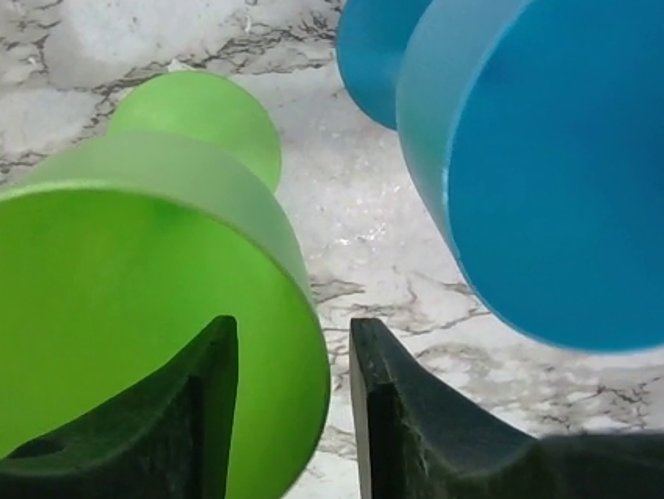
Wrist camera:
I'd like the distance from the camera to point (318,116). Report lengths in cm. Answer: 26.1 centimetres
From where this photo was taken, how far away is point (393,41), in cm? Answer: 24.4 centimetres
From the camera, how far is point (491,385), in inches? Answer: 13.0 inches
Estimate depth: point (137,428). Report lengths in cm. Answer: 8.1 centimetres
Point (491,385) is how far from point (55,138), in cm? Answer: 24.6 centimetres
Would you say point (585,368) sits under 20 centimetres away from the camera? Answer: no
